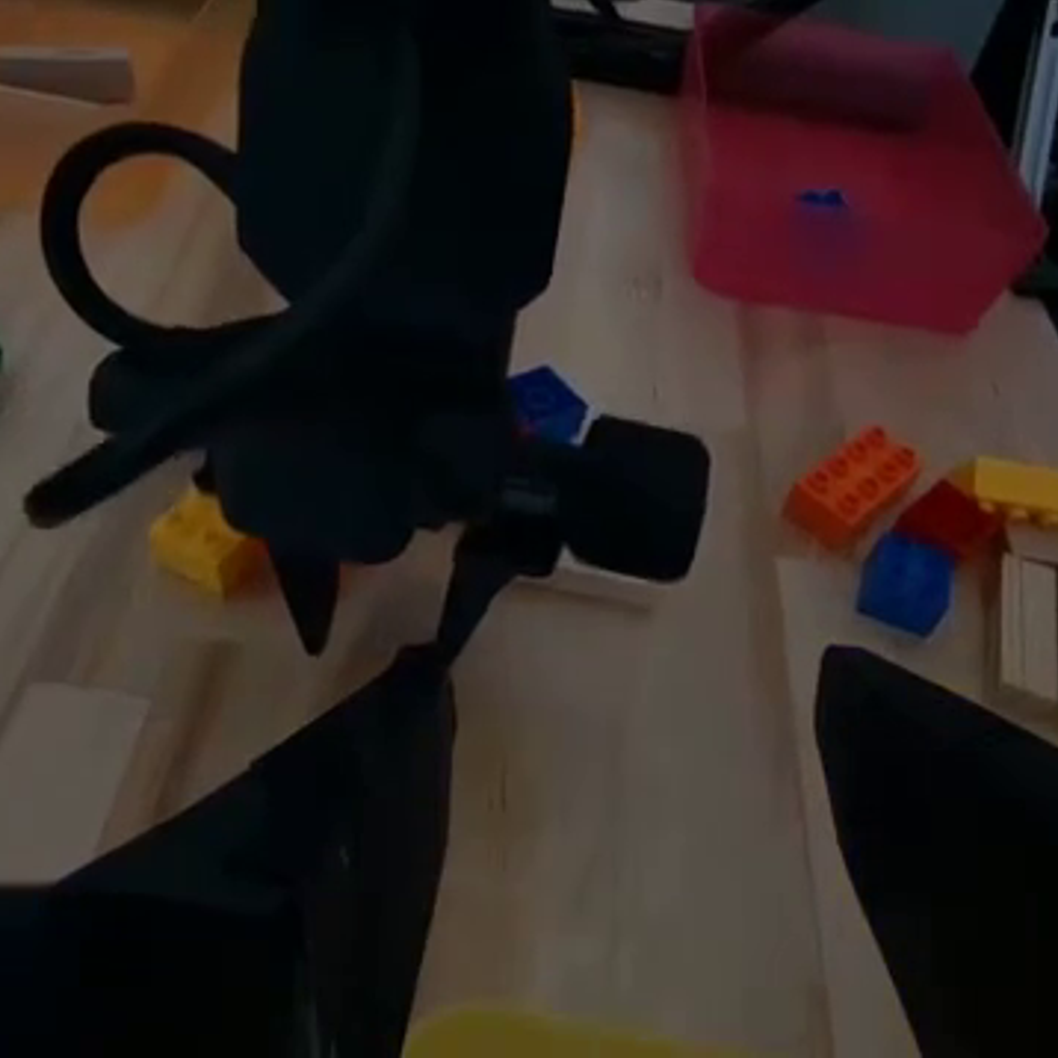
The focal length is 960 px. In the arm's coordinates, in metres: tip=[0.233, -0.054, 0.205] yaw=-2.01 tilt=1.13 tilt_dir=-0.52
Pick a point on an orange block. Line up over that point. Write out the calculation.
Orange block: at (858, 480)
Spot straight below the gripper: below the picture
Gap right in the picture ~ 0.155 m
Gap up in the picture ~ 0.254 m
Picture right, in the arm's axes = (cos(yaw), sin(yaw)) = (cos(-2.01), sin(-2.01)) = (-0.425, -0.905)
Picture up, in the arm's axes = (-sin(yaw), cos(yaw)) = (0.905, -0.425)
Move = gap right * picture right + gap up * picture up = 0.155 * (-0.425, -0.905) + 0.254 * (0.905, -0.425) = (0.164, -0.248) m
New position = tip + move = (0.233, -0.054) + (0.164, -0.248) = (0.397, -0.302) m
Distance to move = sqrt(0.164**2 + (-0.248)**2) = 0.297 m
Already lined up (within 0.02 m)? 0.297 >= 0.02, so no
